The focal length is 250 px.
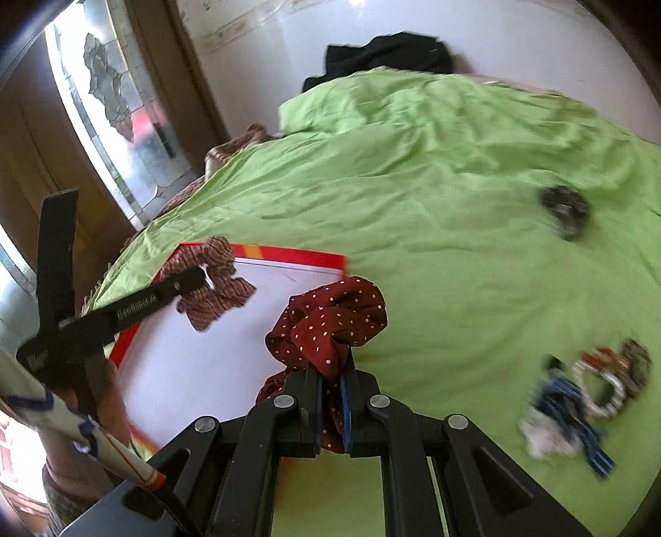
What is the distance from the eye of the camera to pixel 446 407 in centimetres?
17.7

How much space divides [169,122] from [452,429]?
3.857 ft

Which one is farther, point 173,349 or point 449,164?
point 449,164

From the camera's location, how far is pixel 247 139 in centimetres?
65.3

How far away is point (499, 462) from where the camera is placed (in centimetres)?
4.4

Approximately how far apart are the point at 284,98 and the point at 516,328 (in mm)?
1052

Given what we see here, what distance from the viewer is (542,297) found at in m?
0.208

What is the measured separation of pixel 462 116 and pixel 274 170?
1.249 ft

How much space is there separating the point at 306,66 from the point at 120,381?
3.320 feet

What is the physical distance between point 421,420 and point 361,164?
44.1cm

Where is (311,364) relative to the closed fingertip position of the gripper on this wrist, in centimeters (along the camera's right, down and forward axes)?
(-0.7, -0.4, -3.1)

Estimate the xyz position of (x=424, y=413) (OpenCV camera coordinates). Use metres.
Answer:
(0.082, 0.106, 0.180)

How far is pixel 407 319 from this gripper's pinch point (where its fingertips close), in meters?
0.135

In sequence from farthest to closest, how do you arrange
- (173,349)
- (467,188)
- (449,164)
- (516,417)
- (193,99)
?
(193,99) → (449,164) → (467,188) → (173,349) → (516,417)

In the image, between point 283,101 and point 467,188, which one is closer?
point 467,188

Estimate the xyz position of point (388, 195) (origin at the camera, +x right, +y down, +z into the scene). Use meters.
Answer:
(0.098, -0.142, 0.376)

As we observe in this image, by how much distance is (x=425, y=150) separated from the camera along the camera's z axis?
0.403 m

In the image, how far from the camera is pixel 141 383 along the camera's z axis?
232mm

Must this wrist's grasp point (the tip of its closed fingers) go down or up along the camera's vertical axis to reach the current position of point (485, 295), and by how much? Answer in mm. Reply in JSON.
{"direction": "up", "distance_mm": 26}

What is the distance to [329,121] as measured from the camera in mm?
497

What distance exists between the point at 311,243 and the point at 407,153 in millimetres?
265

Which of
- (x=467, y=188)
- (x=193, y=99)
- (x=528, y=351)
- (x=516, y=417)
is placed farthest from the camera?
(x=193, y=99)

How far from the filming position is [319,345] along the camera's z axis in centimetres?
10.3

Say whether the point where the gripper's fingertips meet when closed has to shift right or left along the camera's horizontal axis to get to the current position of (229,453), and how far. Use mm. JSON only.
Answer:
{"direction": "left", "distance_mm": 31}

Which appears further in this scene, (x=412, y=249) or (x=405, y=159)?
(x=405, y=159)

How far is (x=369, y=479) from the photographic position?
15.2 centimetres

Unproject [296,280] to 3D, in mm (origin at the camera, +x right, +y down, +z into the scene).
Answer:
(-34, -5, 292)
